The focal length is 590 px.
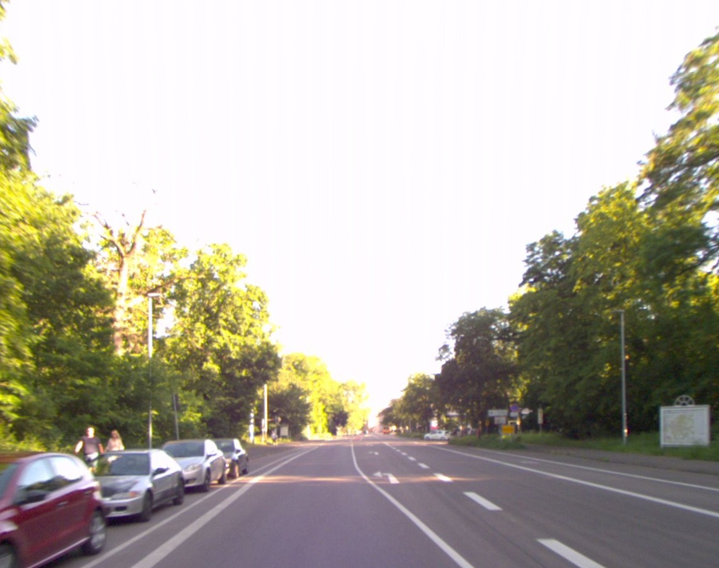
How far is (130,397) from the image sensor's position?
89.2ft

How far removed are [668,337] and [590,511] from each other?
97.3 feet

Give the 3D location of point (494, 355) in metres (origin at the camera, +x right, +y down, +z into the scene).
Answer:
(11.32, 6.28, 50.49)

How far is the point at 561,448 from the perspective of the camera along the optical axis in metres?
39.3

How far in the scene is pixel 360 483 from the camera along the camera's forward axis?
56.6 ft

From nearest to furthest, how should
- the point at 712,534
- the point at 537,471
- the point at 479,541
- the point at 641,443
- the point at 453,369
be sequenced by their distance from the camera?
the point at 479,541 < the point at 712,534 < the point at 537,471 < the point at 641,443 < the point at 453,369

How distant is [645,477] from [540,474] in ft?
11.0

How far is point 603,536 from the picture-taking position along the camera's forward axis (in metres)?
8.26

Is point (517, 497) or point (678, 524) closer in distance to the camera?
point (678, 524)

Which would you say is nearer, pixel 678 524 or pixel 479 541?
pixel 479 541

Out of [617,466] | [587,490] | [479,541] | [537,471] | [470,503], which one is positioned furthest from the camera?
[617,466]

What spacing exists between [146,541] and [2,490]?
8.98 ft

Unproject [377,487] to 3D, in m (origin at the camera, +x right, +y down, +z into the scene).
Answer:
(0.50, 5.70, 15.82)

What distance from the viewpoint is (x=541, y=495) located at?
1333 centimetres

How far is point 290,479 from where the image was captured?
19202 millimetres

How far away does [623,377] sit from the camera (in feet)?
128

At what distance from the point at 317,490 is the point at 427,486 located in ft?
10.1

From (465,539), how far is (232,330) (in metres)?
49.5

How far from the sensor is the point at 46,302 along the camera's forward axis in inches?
923

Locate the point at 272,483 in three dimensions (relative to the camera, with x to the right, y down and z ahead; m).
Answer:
(-2.89, 6.45, 18.25)

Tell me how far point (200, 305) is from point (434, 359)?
22.0 m

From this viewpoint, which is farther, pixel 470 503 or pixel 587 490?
pixel 587 490

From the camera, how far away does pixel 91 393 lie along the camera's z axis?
26.1m
